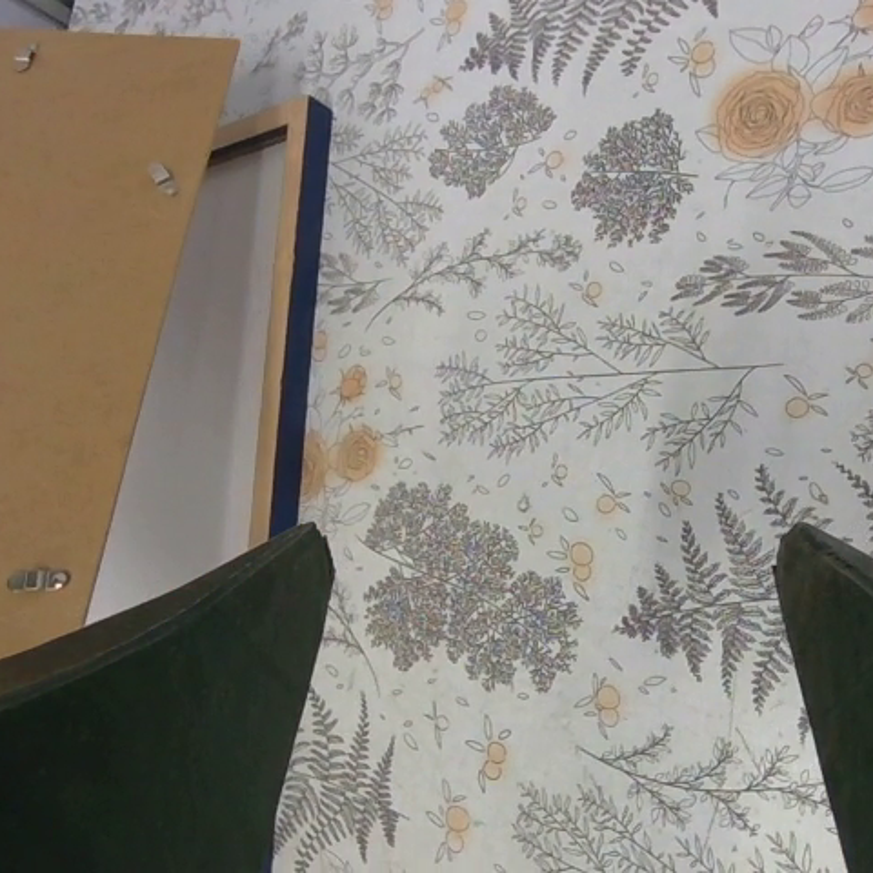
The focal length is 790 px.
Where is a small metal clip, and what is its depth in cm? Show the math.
Location: (30, 581)
Edges: (8, 580), (70, 580)
Size in the image = 70 - 8 = 62 px
True size ~ 2.4 cm
Depth = focal length * true size / size in the image = 790 * 2.4 / 62 = 30.6 cm
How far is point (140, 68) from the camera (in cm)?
40.4
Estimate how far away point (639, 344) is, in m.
0.34
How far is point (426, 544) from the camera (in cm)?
37.9
